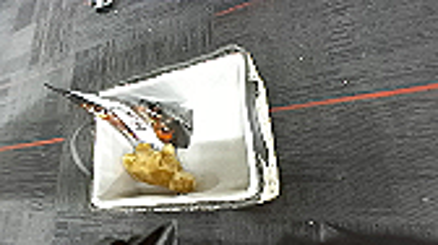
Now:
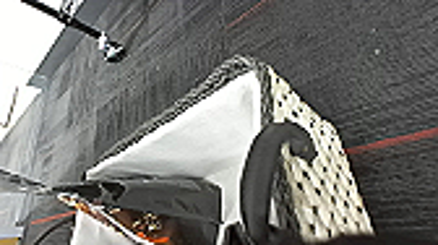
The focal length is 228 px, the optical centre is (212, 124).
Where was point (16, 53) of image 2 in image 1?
out of view
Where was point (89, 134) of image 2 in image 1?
[65, 74]
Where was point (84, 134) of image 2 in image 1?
[57, 73]
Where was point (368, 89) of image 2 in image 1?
[292, 78]
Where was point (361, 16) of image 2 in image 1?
[298, 35]
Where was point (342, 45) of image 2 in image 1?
[285, 49]
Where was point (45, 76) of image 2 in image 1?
out of view
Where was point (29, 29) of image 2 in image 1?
out of view
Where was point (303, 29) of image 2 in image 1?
[266, 33]
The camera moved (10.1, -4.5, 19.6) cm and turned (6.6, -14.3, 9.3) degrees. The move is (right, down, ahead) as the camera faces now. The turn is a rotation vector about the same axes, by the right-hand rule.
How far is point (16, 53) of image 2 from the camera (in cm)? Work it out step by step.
Same point in image 1: out of view, so can't triangulate
Estimated depth ≈ 131.6 cm
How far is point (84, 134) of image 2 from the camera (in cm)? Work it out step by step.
Same point in image 1: (57, 73)
Lens distortion: small
Corrected for the turn = (57, 73) rotated by (-6.6, 14.3, -9.3) degrees = (127, 122)
Parallax in x = 127 − 84 = 43 px
Pixels from centre = 127 − 212 = -85 px
Depth = (focal length × move right − pixels from centre × move ahead) / parallax = (228 × 10.1 − (-85) × 19.6) / 43 = (2302.8 − (-1666)) / 43 = 3968.8 / 43 = 92.3 cm
